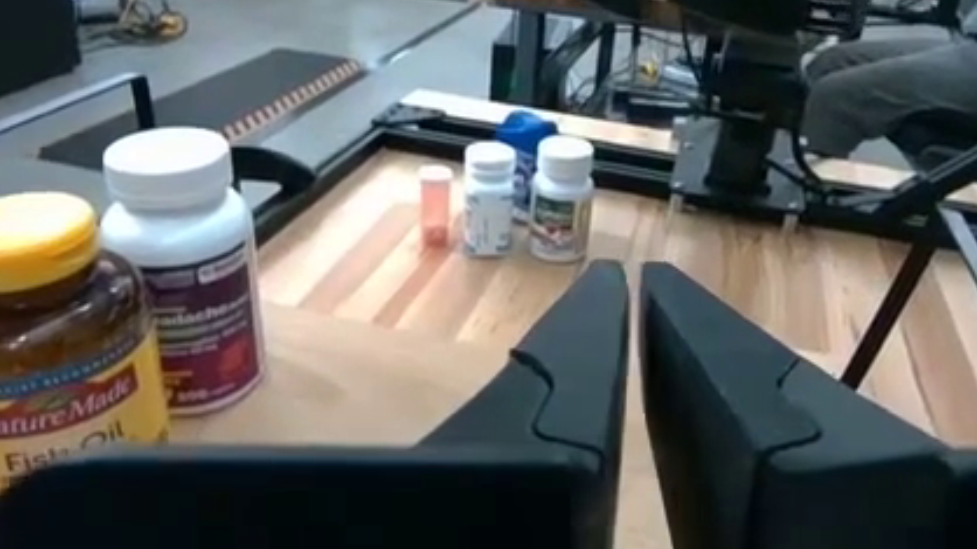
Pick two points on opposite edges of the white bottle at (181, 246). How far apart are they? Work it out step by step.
Actual span ≈ 13.5 cm
Endpoints: (145, 132), (231, 399)
Apparent span = √((231 − 145)² + (399 − 132)²) = 281 px
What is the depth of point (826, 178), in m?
0.759
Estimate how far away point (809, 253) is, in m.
0.654
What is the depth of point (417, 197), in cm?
68.1
